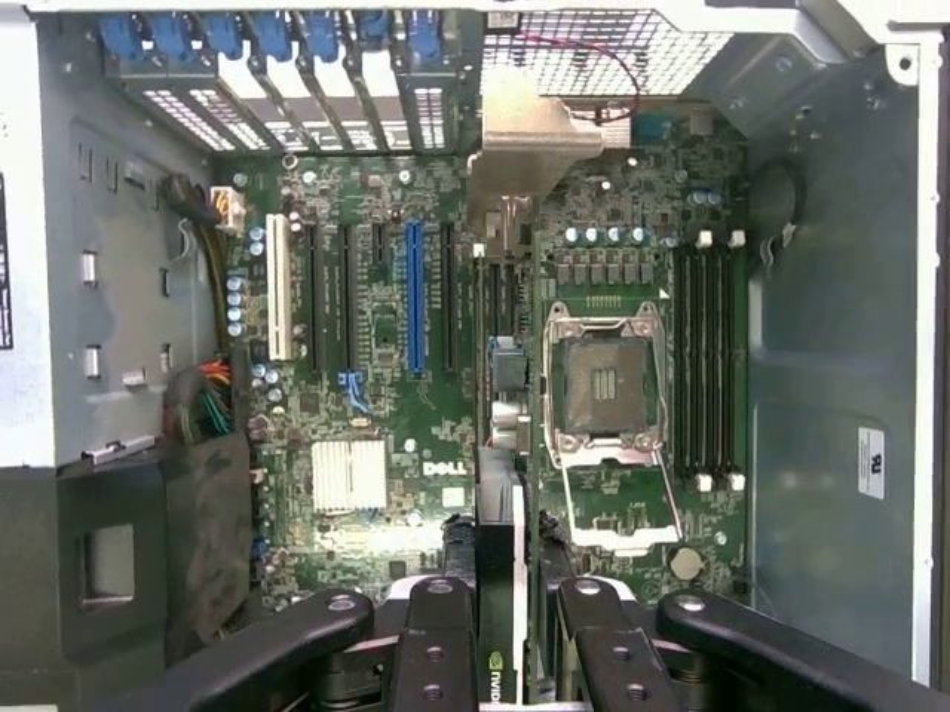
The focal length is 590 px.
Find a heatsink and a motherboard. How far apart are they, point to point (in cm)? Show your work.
Heatsink: pixel (348, 466), depth ≈ 35.4 cm
Motherboard: pixel (582, 352), depth ≈ 36.0 cm
Difference across the image ≈ 15.9 cm
Depth difference = 36.0 − 35.4 = 0.6 cm
Total distance = √(difference across the image² + depth difference²) = √(15.9² + 0.6²) = 15.9 cm
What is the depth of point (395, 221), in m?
0.36
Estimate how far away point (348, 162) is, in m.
0.35
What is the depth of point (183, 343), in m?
0.32
